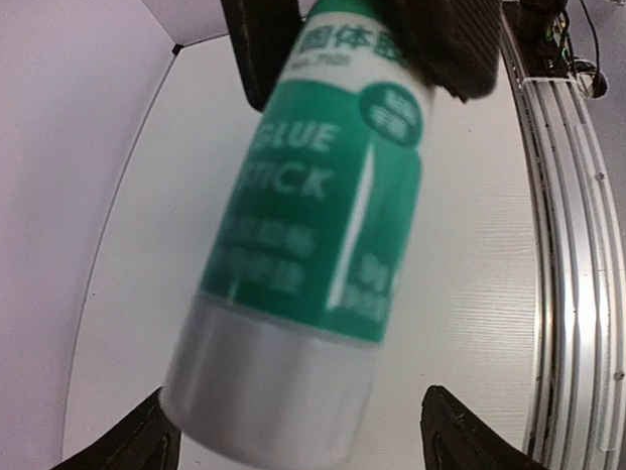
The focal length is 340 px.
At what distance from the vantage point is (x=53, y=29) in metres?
0.42

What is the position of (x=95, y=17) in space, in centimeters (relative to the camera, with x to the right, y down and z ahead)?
(-44.2, -44.4, 50.4)

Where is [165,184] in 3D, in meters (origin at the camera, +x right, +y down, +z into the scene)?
(-0.259, -0.089, 0.564)

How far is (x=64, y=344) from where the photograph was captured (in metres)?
0.50

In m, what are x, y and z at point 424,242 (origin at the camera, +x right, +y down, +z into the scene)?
(0.132, 0.009, 0.393)

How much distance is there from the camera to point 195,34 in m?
0.73

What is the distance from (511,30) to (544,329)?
47.8 centimetres

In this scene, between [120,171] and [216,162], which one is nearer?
[216,162]

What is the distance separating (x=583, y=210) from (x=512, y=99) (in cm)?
19.6

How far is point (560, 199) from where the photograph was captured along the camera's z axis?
0.34 metres

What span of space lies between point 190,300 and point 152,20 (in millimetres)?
679

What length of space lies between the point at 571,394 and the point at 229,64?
0.78 metres

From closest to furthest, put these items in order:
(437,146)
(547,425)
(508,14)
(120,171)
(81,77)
(547,425), (437,146), (508,14), (81,77), (120,171)

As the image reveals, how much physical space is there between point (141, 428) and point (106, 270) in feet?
1.90

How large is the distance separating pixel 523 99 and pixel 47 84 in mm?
781

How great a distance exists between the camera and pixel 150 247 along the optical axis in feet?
1.71

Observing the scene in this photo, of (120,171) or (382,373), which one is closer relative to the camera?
(382,373)

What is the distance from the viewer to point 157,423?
0.07 meters

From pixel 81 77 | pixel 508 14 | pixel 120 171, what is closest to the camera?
pixel 508 14

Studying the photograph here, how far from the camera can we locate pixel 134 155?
62.7cm

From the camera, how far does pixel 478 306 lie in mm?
348

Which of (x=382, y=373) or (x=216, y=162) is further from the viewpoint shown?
(x=216, y=162)

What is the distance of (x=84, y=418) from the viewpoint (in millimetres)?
449
